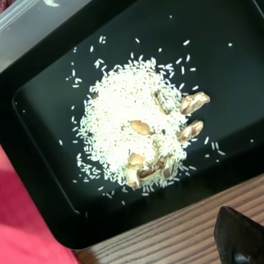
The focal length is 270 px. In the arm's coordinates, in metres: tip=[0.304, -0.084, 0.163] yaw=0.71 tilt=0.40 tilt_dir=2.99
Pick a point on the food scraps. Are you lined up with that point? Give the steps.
Food scraps: at (141, 130)
Where the gripper would land: (144, 137)
Error right in the picture ≈ -0.003 m
Error up in the picture ≈ 0.008 m
Picture right, in the arm's axes = (cos(yaw), sin(yaw)) = (cos(0.71), sin(0.71)) = (0.758, 0.652)
Picture up, in the arm's axes = (-sin(yaw), cos(yaw)) = (-0.652, 0.758)
Move = error right × picture right + error up × picture up = -0.003 × (0.758, 0.652) + 0.008 × (-0.652, 0.758) = (-0.007, 0.004) m
Target = tip + move = (0.304, -0.084) + (-0.007, 0.004) = (0.297, -0.080) m
Distance to move = √((-0.007)² + 0.004²) = 0.008 m
Lined up (within 0.02 m)? 0.008 < 0.02, so yes
